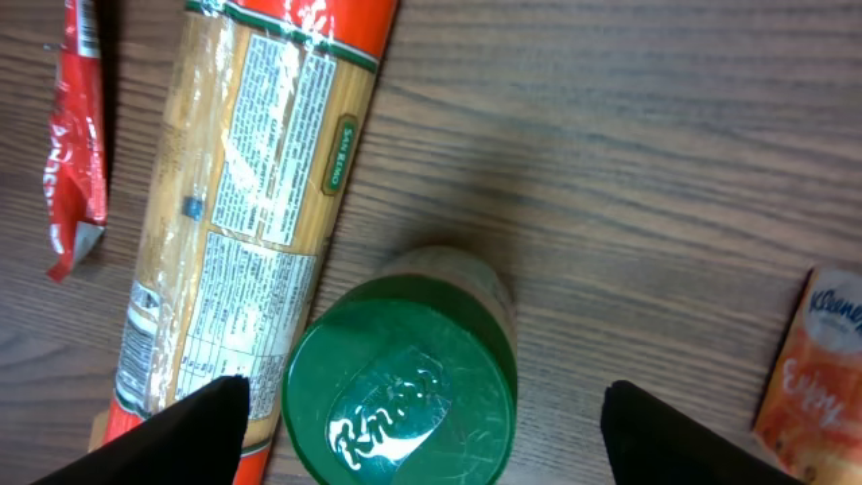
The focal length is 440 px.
<question>Vector, fingertips to the barcode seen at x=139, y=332, camera axes x right, y forward, z up, inches.</question>
<answer>(-5.1, 3.9, -0.2)</answer>
<question>Tell me the coordinates of the long orange package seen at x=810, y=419 in the camera's frame of reference, where the axes are x right, y forward, z up, in inches.</question>
<answer>(5.2, 5.9, -2.4)</answer>
